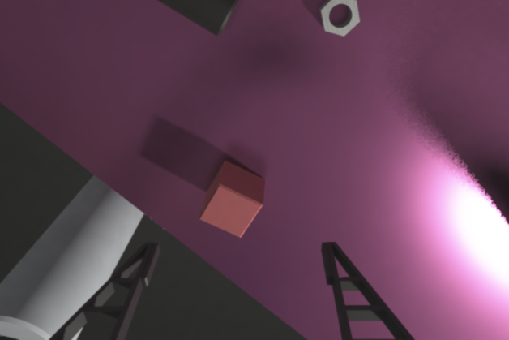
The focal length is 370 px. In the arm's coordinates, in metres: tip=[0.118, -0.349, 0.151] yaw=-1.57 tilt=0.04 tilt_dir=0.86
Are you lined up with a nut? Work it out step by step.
Nut: at (350, 19)
Where the gripper would land: (257, 125)
Offset right in the picture ≈ 0.052 m
Offset up in the picture ≈ 0.068 m
Picture right, in the arm's axes = (cos(yaw), sin(yaw)) = (cos(-1.57), sin(-1.57)) = (0.001, -1.000)
Picture up, in the arm's axes = (-sin(yaw), cos(yaw)) = (1.000, 0.001)
Move = offset right × picture right + offset up × picture up = 0.052 × (0.001, -1.000) + 0.068 × (1.000, 0.001) = (0.068, -0.052) m
Goal = tip + move = (0.118, -0.349) + (0.068, -0.052) = (0.186, -0.401) m
Length of the move = √(0.068² + (-0.052)²) = 0.086 m
Lined up (within 0.02 m)? 0.086 ≥ 0.02, so no
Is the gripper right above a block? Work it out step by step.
Block: at (233, 199)
Where the gripper would land: (257, 125)
Offset right in the picture ≈ -0.014 m
Offset up in the picture ≈ -0.036 m
Picture right, in the arm's axes = (cos(yaw), sin(yaw)) = (cos(-1.57), sin(-1.57)) = (0.001, -1.000)
Picture up, in the arm's axes = (-sin(yaw), cos(yaw)) = (1.000, 0.001)
Move = offset right × picture right + offset up × picture up = -0.014 × (0.001, -1.000) + (-0.036) × (1.000, 0.001) = (-0.036, 0.014) m
Goal = tip + move = (0.118, -0.349) + (-0.036, 0.014) = (0.082, -0.335) m
Length of the move = √((-0.036)² + 0.014²) = 0.039 m
Lined up (within 0.02 m)? 0.039 ≥ 0.02, so no
